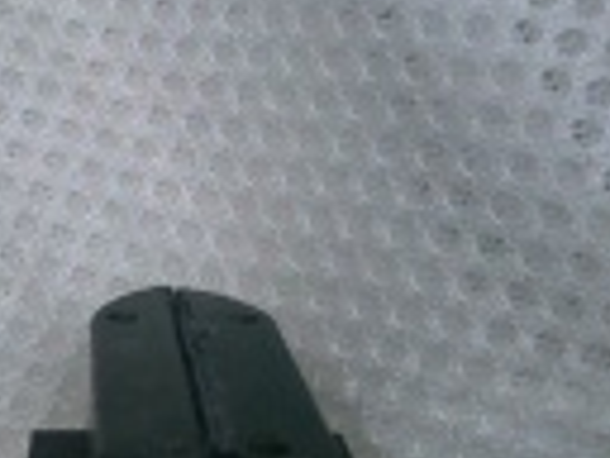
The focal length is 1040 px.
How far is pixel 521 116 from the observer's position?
113 mm

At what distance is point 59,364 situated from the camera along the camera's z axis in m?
0.10

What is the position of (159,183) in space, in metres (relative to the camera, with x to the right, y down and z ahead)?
(-0.016, -0.005, 0.110)

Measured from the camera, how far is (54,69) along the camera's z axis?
11.8 cm

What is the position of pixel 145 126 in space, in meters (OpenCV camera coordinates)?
(-0.018, -0.012, 0.117)

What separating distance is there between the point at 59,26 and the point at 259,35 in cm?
2.3

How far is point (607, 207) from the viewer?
4.36 inches

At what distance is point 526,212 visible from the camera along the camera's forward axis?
111mm

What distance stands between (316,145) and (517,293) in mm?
25

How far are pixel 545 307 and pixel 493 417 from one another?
1.3 cm

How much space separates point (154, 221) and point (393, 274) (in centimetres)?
2.5

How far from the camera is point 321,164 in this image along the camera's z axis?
11.1 centimetres

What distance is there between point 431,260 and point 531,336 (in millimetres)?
11

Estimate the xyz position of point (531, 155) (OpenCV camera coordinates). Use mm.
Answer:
(22, -7, 112)

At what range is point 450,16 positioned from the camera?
0.12 m

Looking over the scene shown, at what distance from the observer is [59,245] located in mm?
105

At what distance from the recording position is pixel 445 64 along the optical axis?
0.375ft

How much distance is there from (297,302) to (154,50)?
36 mm
